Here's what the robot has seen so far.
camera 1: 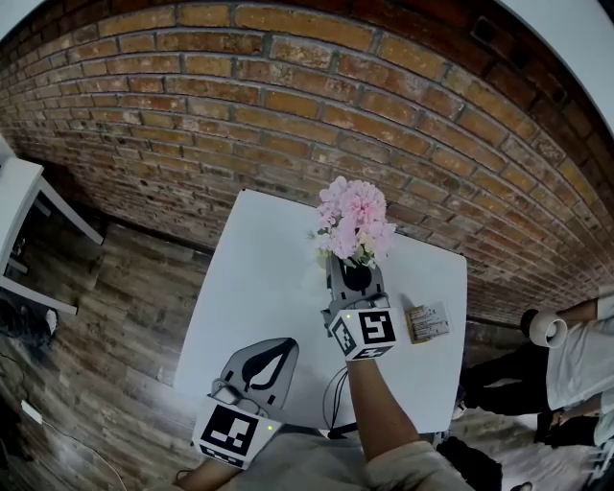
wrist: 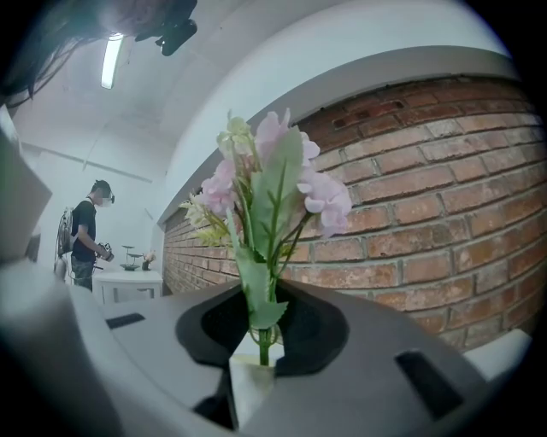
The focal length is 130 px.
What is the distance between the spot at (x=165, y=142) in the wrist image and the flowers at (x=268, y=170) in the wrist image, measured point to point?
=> 123.0 inches
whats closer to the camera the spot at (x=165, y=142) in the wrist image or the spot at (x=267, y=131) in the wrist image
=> The spot at (x=267, y=131) in the wrist image
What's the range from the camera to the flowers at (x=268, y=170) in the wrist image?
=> 3.2 inches
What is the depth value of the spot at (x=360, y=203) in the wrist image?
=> 9.8 inches
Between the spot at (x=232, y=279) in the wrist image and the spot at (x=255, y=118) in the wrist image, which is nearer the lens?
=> The spot at (x=255, y=118) in the wrist image
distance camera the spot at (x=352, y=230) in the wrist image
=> 9.8 inches
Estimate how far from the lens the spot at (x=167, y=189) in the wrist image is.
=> 47.6 inches
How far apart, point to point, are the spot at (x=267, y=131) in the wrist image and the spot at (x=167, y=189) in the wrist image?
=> 63.4 inches
